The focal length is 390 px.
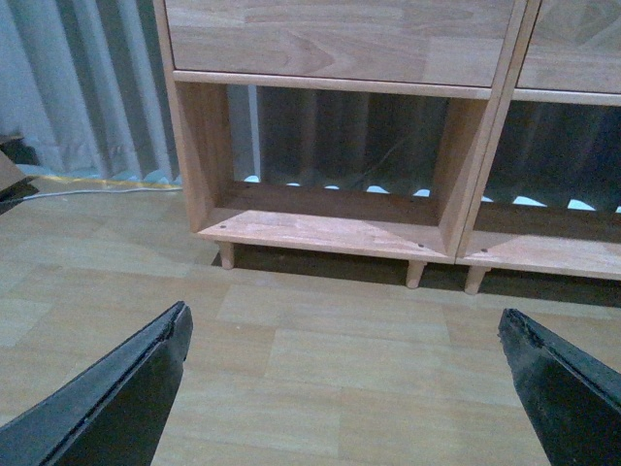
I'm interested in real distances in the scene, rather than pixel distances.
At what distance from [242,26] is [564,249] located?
813 mm

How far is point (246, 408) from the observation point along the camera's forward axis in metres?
0.649

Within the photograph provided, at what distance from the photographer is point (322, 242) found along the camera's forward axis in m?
0.871

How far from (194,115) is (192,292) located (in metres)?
0.391

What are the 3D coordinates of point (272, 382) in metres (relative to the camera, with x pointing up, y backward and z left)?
(-0.259, -0.693, 0.068)

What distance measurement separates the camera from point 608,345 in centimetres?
78.6

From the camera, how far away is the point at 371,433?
24.34 inches

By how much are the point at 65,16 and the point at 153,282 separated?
73.8 cm

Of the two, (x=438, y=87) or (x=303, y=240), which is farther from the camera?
(x=303, y=240)

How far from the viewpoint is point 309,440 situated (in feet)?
1.989

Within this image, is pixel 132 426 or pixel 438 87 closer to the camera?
pixel 132 426

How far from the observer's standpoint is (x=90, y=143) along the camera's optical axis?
1.193m

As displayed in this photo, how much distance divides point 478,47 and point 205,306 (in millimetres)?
718

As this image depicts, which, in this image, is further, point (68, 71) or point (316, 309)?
point (68, 71)

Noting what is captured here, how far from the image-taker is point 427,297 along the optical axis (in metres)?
0.890

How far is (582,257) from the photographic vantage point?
84.1 cm

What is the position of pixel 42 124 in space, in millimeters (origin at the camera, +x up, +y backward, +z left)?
(359, -1216, 849)
